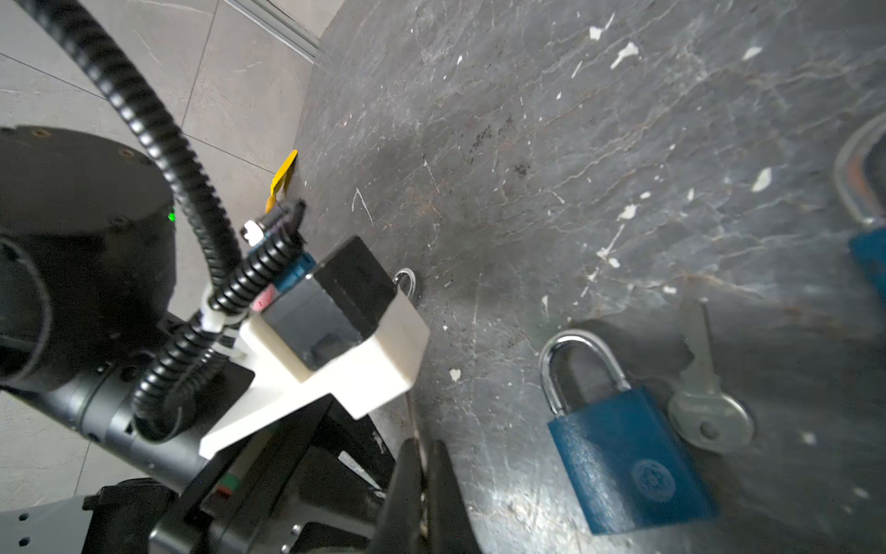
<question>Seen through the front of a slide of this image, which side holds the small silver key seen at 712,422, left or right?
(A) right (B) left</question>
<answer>(A)</answer>
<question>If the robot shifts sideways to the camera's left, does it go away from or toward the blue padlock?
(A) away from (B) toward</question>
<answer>(A)</answer>
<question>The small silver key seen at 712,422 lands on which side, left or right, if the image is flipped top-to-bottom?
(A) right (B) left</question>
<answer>(A)</answer>
